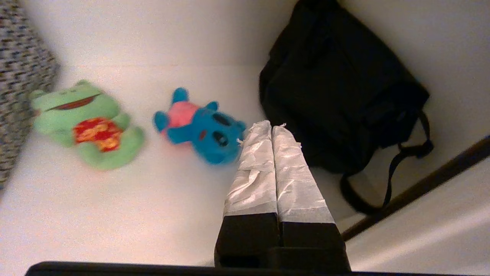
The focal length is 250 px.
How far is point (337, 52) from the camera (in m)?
0.503
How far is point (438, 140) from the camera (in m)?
0.413
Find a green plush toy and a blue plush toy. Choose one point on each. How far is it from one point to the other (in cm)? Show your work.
Green plush toy: pixel (80, 119), depth ≈ 42.1 cm
Blue plush toy: pixel (194, 124), depth ≈ 45.8 cm
Difference across the image ≈ 18.6 cm
Depth difference = 45.8 − 42.1 = 3.7 cm
Total distance = √(difference across the image² + depth difference²) = √(18.6² + 3.7²) = 19.0 cm
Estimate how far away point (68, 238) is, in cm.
35.3
